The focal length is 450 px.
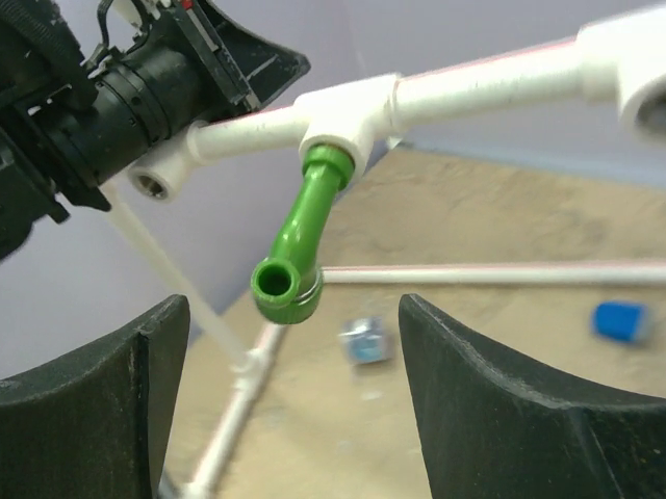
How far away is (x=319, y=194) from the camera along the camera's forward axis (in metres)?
0.224

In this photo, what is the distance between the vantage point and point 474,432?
0.090m

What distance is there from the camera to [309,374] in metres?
0.614

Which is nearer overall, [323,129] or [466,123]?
[323,129]

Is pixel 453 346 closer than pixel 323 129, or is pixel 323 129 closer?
pixel 453 346

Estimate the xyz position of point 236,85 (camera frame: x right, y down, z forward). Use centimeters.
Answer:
(-6.6, -11.1, 30.4)

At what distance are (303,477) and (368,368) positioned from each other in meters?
0.154

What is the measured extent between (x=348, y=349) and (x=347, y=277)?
154 mm

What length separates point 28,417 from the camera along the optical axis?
0.190ft

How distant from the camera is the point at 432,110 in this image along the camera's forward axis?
239 mm

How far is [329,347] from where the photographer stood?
0.635m

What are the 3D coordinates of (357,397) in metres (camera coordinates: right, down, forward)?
(0.030, 0.185, 0.564)

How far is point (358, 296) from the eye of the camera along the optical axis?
682 mm

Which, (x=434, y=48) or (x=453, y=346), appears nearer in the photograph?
(x=453, y=346)

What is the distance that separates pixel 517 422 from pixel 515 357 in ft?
0.088

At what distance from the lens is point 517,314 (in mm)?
569

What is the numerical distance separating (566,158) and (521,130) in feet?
0.259

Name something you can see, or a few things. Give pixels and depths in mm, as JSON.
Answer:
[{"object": "faucet", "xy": [298, 250], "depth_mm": 202}]
